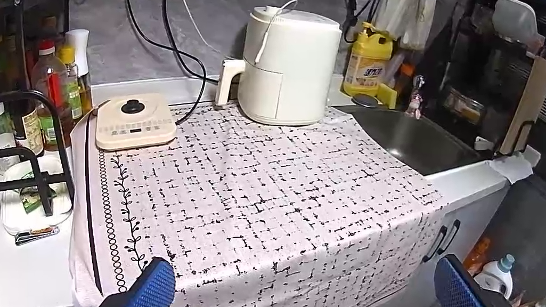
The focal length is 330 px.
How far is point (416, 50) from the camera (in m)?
1.06
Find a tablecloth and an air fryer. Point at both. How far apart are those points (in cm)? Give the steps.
Tablecloth: at (261, 210), depth ≈ 51.8 cm
Air fryer: at (290, 72), depth ≈ 68.8 cm
Gap in the image plane ≈ 27.8 cm
Depth gap = 68.8 - 51.8 = 17.0 cm
Total distance = √(gap in the image plane² + depth gap²) = √(27.8² + 17.0²) = 32.6 cm
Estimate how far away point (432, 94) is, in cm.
106.1
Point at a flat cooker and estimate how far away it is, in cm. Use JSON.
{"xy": [137, 122], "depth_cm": 62.1}
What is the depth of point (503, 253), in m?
1.05
